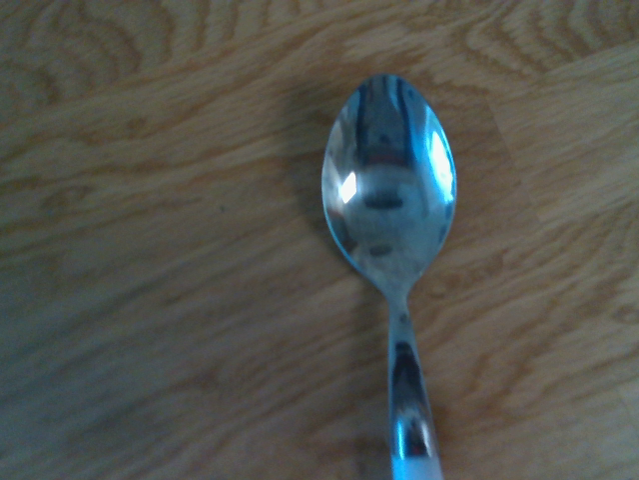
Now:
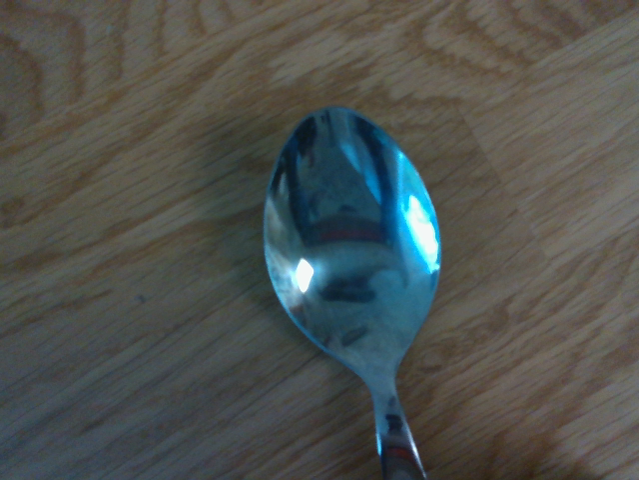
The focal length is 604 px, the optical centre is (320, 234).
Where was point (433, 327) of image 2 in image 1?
[443, 262]
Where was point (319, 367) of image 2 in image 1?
[349, 279]
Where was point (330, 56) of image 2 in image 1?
[393, 44]
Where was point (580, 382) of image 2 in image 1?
[551, 320]
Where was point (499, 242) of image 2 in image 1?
[504, 205]
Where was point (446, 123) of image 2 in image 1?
[477, 108]
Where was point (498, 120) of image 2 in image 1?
[518, 111]
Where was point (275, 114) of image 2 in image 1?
[343, 83]
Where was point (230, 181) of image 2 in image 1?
[301, 129]
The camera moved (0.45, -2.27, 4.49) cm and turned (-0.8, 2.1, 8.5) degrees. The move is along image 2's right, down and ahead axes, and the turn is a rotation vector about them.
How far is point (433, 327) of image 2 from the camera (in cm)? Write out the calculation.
Match in image 1: (443, 262)
Lens distortion: small
Corrected for the turn = (443, 262) rotated by (0.8, -2.1, -8.5) degrees = (422, 237)
Shift in y = 237 - 327 = -90 px
Pixels from centre = 237 - 234 = 3 px
Depth = (focal length * move down - pixels from centre * move ahead) / shift = (604 * (-2.27) - 3 * 4.49) / (-90) = (-1371.08 - 13.47) / (-90) = -1384.55 / (-90) = 15.4 cm
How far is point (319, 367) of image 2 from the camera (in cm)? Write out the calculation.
Match in image 1: (349, 279)
Lens distortion: small
Corrected for the turn = (349, 279) rotated by (0.8, -2.1, -8.5) degrees = (333, 267)
Shift in y = 267 - 367 = -100 px
Pixels from centre = 267 - 234 = 33 px
Depth = (focal length * move down - pixels from centre * move ahead) / shift = (604 * (-2.27) - 33 * 4.49) / (-100) = (-1371.08 - 148.17) / (-100) = -1519.25 / (-100) = 15.2 cm
